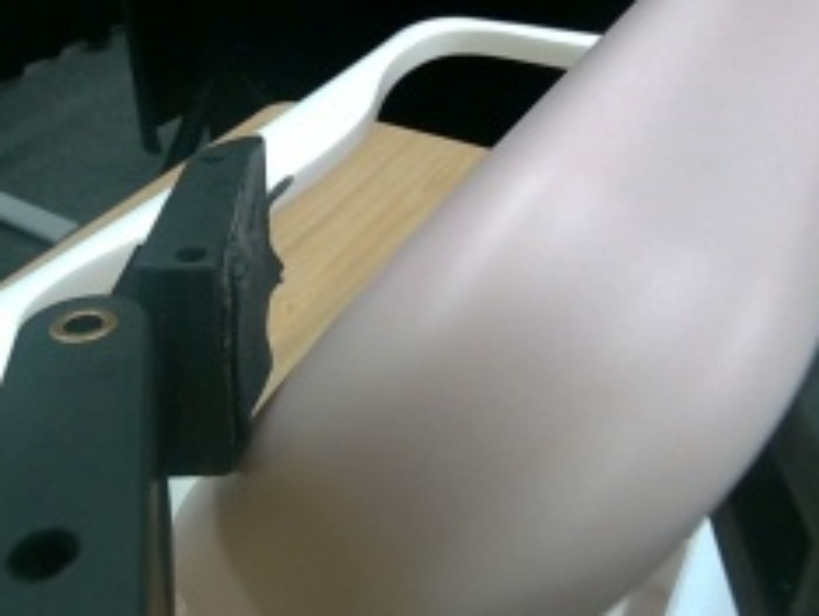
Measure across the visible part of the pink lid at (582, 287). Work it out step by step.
Actual span ≈ 3.5 cm
Endpoints: (466, 183), (759, 448)
Span in the image = √((759 - 466)² + (448 - 183)²) = 395 px
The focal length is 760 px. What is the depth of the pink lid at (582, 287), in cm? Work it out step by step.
Depth = focal length · actual span / span in the image = 760 · 3.5 / 395 = 6.7 cm
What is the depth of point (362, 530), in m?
0.069
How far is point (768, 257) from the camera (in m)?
0.070
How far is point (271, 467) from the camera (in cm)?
7.7
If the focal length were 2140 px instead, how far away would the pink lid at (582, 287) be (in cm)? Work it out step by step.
Depth = focal length · actual span / span in the image = 2140 · 3.5 / 395 = 19.0 cm
